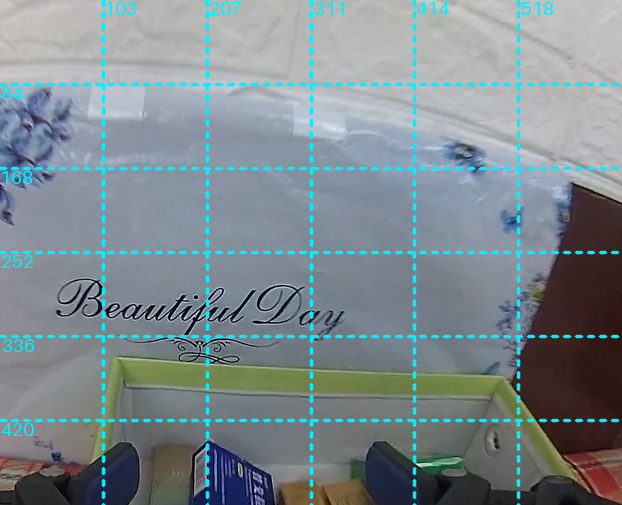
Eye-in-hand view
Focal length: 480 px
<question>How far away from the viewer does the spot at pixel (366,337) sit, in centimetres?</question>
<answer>Approximately 30.3 cm</answer>
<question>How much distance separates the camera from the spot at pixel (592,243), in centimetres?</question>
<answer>Approximately 32.2 cm</answer>
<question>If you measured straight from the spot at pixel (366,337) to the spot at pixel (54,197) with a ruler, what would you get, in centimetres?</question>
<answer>Approximately 20.7 cm</answer>
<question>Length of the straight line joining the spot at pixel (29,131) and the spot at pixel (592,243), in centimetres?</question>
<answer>Approximately 38.1 cm</answer>
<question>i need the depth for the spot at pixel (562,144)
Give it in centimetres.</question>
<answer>Approximately 31.5 cm</answer>
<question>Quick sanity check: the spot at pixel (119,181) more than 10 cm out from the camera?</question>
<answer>Yes</answer>
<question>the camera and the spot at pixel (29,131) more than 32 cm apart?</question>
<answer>No</answer>
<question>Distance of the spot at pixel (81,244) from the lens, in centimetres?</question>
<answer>Approximately 24.3 cm</answer>
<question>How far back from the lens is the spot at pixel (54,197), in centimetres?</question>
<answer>Approximately 23.1 cm</answer>
